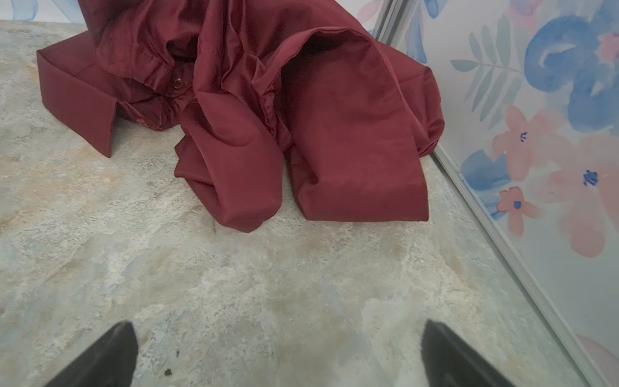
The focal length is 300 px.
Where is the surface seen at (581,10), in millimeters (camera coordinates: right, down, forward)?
(234, -150, 277)

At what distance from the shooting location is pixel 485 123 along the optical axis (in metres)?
0.374

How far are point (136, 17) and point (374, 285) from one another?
28.1 cm

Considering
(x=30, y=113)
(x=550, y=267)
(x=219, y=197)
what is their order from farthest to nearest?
(x=550, y=267), (x=30, y=113), (x=219, y=197)

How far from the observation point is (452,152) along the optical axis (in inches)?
16.75

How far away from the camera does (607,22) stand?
0.262 m

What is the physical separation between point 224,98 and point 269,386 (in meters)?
0.185

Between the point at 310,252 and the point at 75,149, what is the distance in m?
0.219

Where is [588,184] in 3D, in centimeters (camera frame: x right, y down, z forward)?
(23.9, -0.9, 28.9)

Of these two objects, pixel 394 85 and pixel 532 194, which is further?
pixel 532 194

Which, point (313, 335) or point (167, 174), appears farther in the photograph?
point (167, 174)

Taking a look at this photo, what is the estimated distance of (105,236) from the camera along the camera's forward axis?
209 millimetres

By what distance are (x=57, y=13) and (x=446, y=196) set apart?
1.720ft

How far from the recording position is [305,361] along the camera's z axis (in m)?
0.198

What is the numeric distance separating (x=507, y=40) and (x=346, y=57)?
0.703 ft

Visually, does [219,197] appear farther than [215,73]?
No

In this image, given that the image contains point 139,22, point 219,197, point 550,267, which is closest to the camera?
point 219,197

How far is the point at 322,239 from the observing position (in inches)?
9.92

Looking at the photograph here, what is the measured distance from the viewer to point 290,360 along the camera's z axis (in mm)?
197

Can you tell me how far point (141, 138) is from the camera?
0.881 ft

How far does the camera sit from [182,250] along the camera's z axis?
0.715 feet

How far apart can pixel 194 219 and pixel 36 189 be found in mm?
123

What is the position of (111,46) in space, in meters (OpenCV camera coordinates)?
(-0.163, -0.113, 0.225)
